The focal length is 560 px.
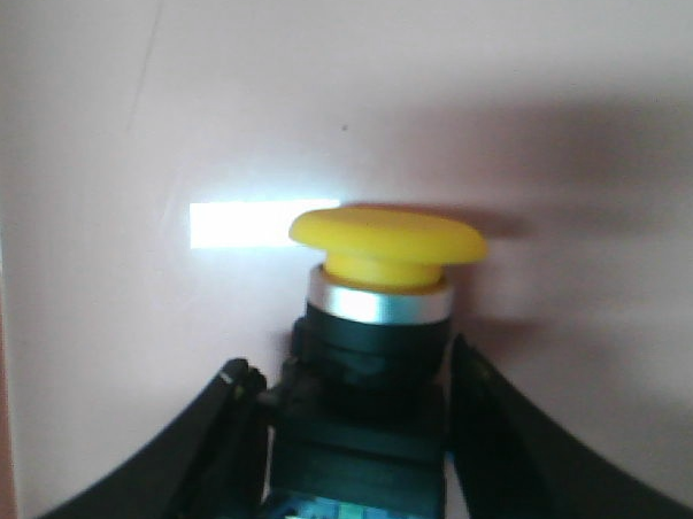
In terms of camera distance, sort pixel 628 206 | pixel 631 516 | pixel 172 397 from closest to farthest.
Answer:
pixel 631 516, pixel 628 206, pixel 172 397

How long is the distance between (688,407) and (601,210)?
49 mm

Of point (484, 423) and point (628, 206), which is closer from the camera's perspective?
point (484, 423)

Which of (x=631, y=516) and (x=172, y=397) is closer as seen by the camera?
(x=631, y=516)

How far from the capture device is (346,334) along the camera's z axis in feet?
0.33

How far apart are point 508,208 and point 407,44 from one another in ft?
0.15

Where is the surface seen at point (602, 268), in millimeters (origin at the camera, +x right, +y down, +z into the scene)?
(58, 2, 130)

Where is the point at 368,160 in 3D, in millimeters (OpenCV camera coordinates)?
(5, -24, 134)

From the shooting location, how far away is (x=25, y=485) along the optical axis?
0.515ft

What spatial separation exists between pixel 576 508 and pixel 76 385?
5.10 inches

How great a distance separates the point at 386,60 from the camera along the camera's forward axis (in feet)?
0.43

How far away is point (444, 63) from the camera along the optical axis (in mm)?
129

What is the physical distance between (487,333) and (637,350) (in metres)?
0.03

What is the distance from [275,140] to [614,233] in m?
0.08

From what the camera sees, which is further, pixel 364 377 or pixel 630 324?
pixel 630 324

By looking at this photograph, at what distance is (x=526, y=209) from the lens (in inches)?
5.15

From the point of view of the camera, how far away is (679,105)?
0.12 meters

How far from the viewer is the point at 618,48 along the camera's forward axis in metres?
0.12

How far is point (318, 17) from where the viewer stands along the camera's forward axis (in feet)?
0.43

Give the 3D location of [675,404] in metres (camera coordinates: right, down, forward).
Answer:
(0.075, 0.033, 0.132)

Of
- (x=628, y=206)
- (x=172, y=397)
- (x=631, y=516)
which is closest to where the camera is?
(x=631, y=516)

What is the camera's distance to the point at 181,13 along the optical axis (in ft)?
0.45

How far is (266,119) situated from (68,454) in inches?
4.08
